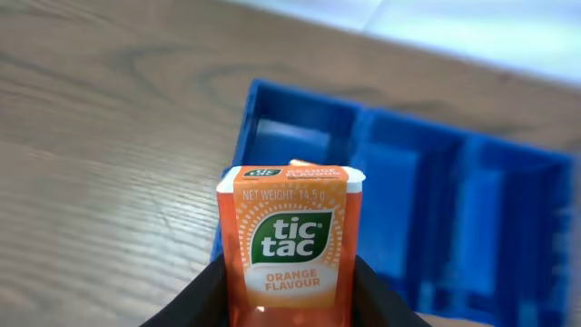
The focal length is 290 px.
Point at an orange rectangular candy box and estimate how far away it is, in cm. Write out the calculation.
Location: (289, 204)
Opposite edges: (223, 246), (356, 246)
Apparent size = 356 - 223 = 133 px
True size ≈ 3.5 cm
Distance = focal length · true size / apparent size = 290 · 3.5 / 133 = 7.6 cm
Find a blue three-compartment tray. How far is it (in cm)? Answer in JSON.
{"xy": [481, 276], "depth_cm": 31.8}
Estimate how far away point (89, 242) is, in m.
0.29
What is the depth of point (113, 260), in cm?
28.7
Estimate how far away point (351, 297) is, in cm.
7.0
